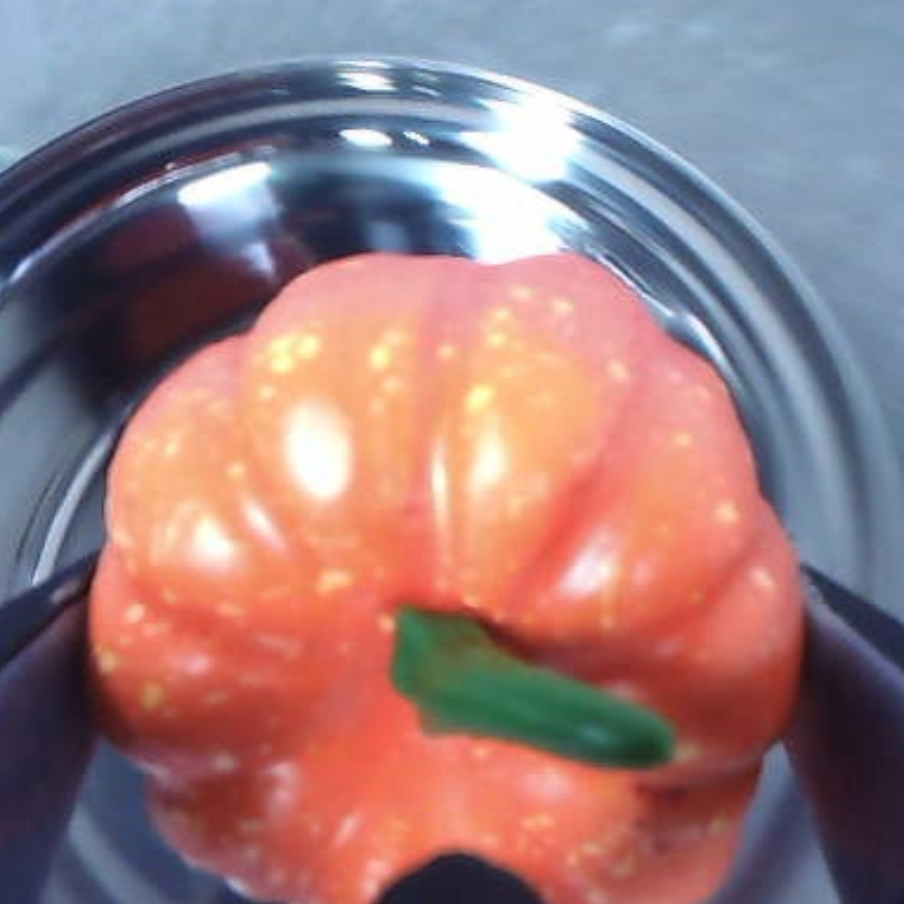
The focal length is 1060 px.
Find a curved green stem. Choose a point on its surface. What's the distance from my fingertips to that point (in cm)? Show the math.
Where the fingertips would meet: pixel (440, 579), depth ≈ 13.4 cm
Curved green stem: pixel (466, 685), depth ≈ 9.1 cm
Ahead = object depth − fingertip depth = 9.1 − 13.4 = -4.3 cm
Right of the fingertips ≈ 0.2 cm
Down from the fingertips ≈ 0.1 cm
Total distance = √(ahead² + right² + down²) = √((-4.3)² + 0.2² + 0.1²) = 4.3 cm
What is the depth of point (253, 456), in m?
0.107
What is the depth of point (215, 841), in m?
0.116
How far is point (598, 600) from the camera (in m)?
0.102
